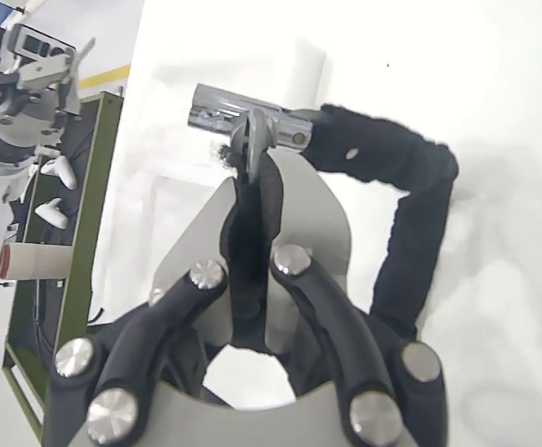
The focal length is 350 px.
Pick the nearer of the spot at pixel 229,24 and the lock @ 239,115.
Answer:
Pretty sure it's the lock @ 239,115.
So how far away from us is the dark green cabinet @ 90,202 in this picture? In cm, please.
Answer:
It's 67.4cm away.
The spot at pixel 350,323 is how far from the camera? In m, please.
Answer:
It's 0.075m away.
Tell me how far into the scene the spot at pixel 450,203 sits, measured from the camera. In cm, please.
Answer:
Maybe 25.9cm.
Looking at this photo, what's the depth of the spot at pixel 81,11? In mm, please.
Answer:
Approximately 3153mm.
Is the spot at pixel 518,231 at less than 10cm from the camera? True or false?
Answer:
false
